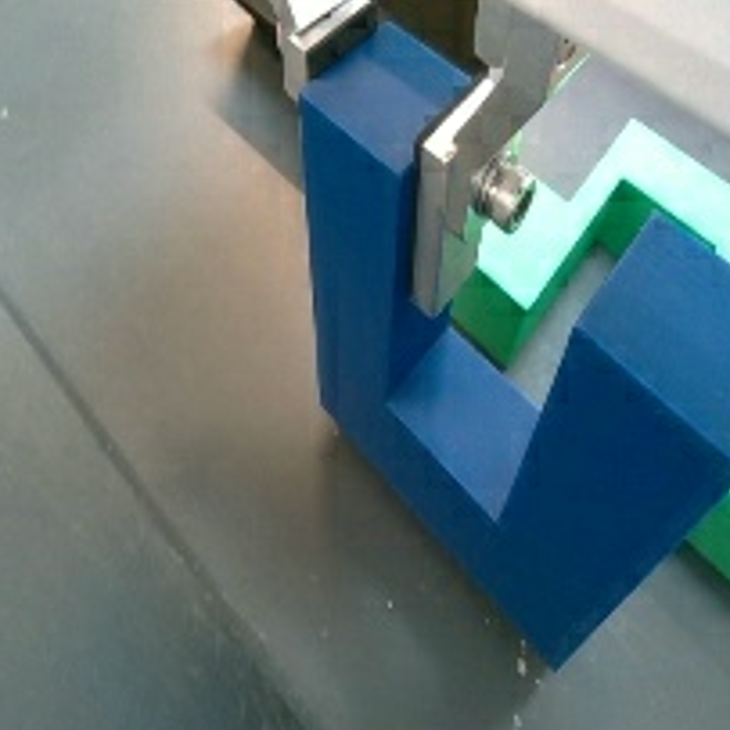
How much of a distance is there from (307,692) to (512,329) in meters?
0.118

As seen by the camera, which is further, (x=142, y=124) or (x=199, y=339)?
(x=142, y=124)

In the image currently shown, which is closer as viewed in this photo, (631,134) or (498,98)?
(498,98)

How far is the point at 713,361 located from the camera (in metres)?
0.093

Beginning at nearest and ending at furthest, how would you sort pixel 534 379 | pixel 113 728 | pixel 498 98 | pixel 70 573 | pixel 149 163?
1. pixel 498 98
2. pixel 113 728
3. pixel 70 573
4. pixel 534 379
5. pixel 149 163

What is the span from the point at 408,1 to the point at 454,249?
207mm

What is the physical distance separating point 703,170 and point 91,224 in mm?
263

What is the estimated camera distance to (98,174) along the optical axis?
10.19 inches

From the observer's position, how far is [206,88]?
28.6cm

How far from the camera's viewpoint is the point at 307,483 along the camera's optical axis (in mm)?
201

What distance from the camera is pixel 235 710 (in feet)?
0.502

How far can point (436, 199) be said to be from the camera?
115 mm

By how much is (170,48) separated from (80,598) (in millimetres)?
232

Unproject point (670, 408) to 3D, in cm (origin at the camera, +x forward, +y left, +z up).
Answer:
(8.9, -4.9, -0.5)

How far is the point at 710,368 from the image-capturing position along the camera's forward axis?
9.3cm

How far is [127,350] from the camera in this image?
22.1cm

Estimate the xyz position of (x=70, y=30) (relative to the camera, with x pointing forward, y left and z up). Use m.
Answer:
(0.301, 0.163, 0.139)

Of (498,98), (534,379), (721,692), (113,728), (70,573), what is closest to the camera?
(498,98)

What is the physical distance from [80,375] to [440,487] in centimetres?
14.4

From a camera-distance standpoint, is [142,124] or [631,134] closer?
[631,134]

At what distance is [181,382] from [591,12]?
0.182 m

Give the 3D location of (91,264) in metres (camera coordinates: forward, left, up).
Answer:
(0.237, 0.117, 0.033)

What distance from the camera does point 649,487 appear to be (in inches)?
3.97
